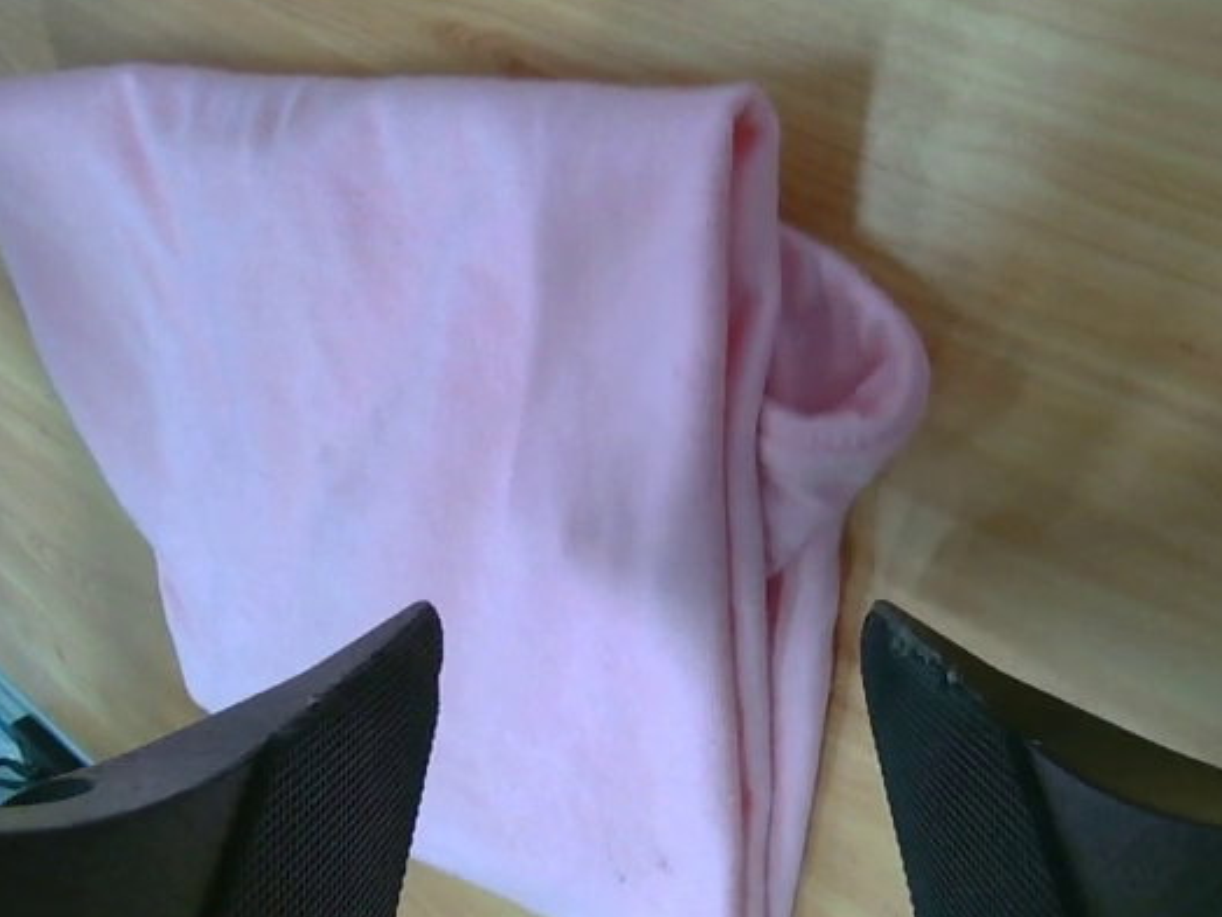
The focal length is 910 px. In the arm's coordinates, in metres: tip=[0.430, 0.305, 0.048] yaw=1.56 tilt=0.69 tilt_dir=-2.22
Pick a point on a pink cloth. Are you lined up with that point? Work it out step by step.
Pink cloth: pixel (495, 353)
Going straight down, the gripper lands at: (676, 605)
Gap right in the image ≈ -0.039 m
Gap up in the image ≈ 0.037 m
Image right, in the arm's axes = (cos(yaw), sin(yaw)) = (cos(1.56), sin(1.56)) = (0.011, 1.000)
Image up, in the arm's axes = (-sin(yaw), cos(yaw)) = (-1.000, 0.011)
Move = gap right * image right + gap up * image up = -0.039 * (0.011, 1.000) + 0.037 * (-1.000, 0.011) = (-0.037, -0.039) m
Goal = tip + move = (0.430, 0.305) + (-0.037, -0.039) = (0.393, 0.266) m
Distance to move = sqrt((-0.037)^2 + (-0.039)^2) = 0.054 m
Lined up (within 0.02 m)? 0.054 >= 0.02, so no
